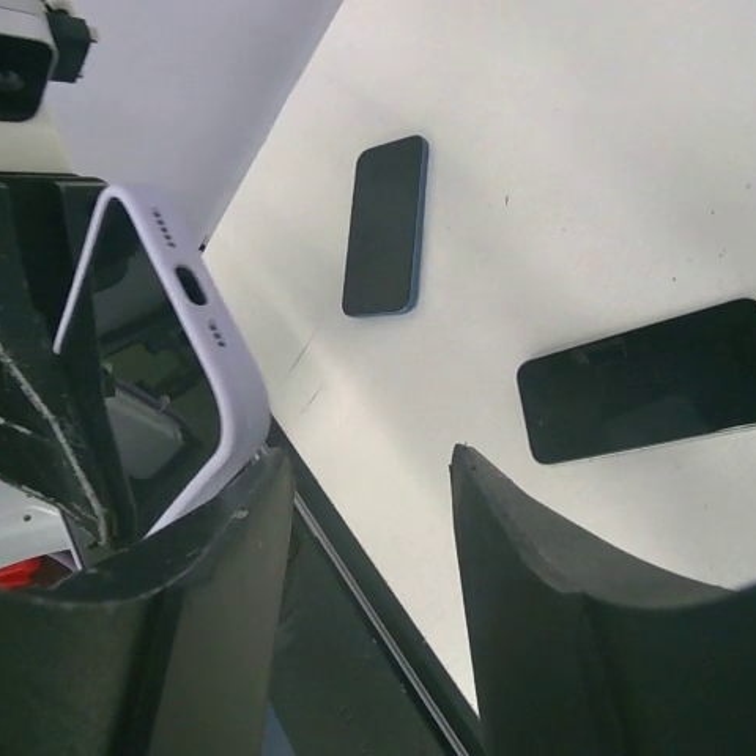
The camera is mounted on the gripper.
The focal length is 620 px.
Query: How much reach is still needed along the approach axis to get level with the dark blue-edged phone located at x=391, y=177?
Result: Roughly 366 mm
Query: L/R offset to the dark blue-edged phone located at x=391, y=177 from the tips?
Result: Right by 13 mm
